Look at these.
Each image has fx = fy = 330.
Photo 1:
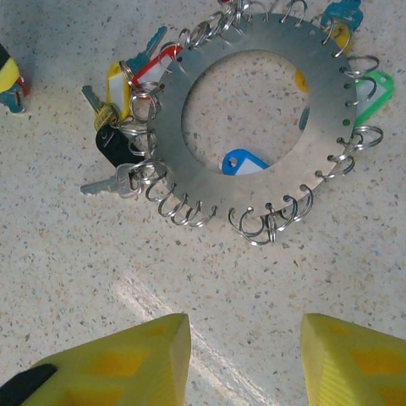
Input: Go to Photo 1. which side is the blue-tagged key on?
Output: left
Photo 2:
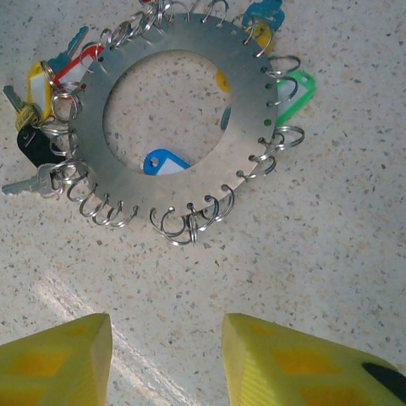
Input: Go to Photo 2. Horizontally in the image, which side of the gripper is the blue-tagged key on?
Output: left
